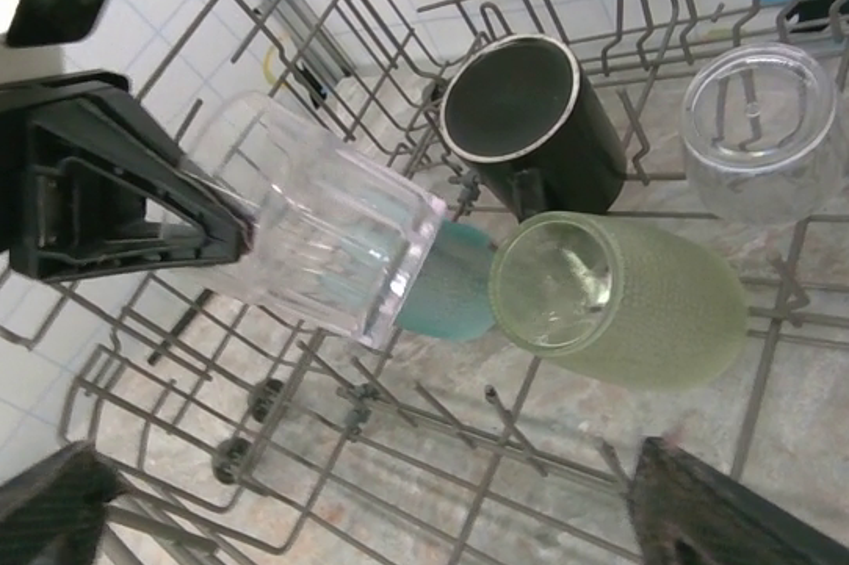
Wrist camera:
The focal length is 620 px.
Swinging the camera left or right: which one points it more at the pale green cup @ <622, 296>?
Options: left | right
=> right
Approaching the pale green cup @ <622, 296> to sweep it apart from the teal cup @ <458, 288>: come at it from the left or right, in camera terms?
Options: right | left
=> left
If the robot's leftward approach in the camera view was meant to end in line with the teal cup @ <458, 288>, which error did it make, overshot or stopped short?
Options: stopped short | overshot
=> overshot
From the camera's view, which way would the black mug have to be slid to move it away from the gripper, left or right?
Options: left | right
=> right
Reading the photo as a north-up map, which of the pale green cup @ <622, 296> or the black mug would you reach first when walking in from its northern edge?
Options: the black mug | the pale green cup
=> the black mug
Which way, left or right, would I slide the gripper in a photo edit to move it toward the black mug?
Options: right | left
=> right
